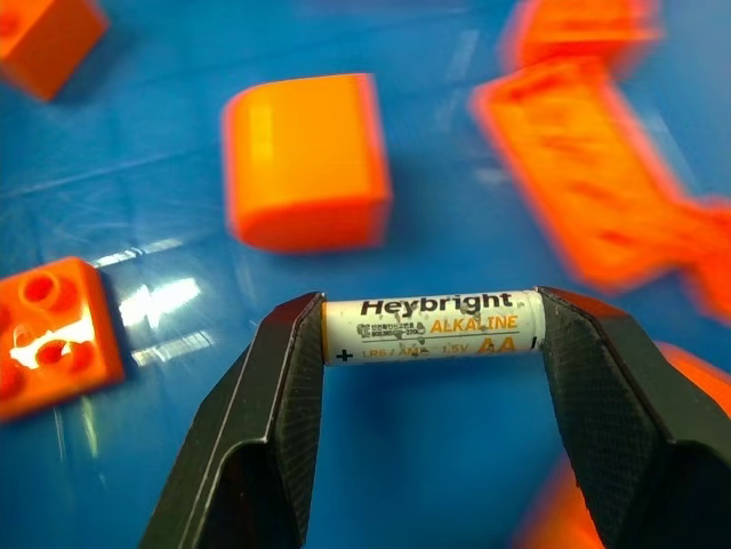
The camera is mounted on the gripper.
Q1. Give me the range from the camera to the white-labelled battery.
A: 0.206 m
B: 0.044 m
C: 0.096 m
A1. C

Q2. Judging by the image, how wide do you think the white-labelled battery is?
A2. 0.013 m

Q3. how far away is the orange brick at 59,353 from the camera in this shot
A: 0.073 m
B: 0.108 m
C: 0.049 m
A3. B

Q4. The white-labelled battery — real length?
A: 0.046 m
B: 0.205 m
C: 0.098 m
A4. A

